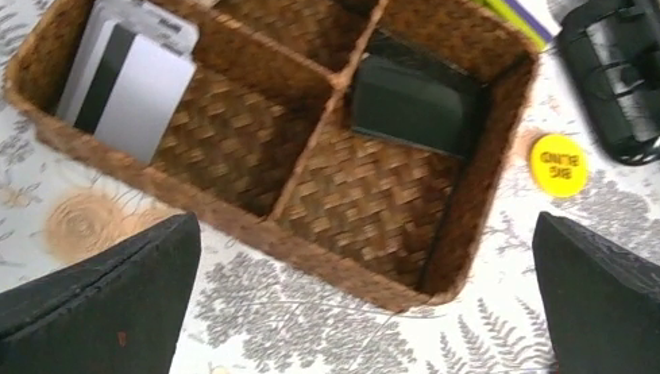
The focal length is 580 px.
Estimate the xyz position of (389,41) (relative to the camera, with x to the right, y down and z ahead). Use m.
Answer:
(0.044, -0.106, 0.417)

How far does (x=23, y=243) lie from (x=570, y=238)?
1.062 ft

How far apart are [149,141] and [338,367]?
182 millimetres

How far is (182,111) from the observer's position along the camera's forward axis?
383mm

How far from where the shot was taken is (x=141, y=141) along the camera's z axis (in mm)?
352

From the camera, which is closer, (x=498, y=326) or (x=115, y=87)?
(x=115, y=87)

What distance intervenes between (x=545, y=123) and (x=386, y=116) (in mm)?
139

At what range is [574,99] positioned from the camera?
45.7 centimetres

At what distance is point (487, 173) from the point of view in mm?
361

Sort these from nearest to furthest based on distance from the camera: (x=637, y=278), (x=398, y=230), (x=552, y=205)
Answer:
(x=637, y=278), (x=398, y=230), (x=552, y=205)

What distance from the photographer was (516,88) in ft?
1.245

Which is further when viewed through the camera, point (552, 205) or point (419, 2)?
point (552, 205)

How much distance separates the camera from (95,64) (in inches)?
13.33

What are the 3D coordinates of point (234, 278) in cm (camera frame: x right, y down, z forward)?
(-5.9, 5.7, 37.2)

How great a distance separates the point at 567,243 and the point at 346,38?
32.1 cm

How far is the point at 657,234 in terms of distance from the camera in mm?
449

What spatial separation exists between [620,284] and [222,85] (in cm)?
33.0

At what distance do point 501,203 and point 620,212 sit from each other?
10.6cm

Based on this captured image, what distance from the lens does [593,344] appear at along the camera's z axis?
10.9 cm

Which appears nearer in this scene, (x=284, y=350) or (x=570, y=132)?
(x=284, y=350)

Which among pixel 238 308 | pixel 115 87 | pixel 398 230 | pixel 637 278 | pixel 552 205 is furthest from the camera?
pixel 552 205

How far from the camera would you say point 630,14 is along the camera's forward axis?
0.436 m

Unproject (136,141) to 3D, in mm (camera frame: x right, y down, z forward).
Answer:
(-113, -27, 352)
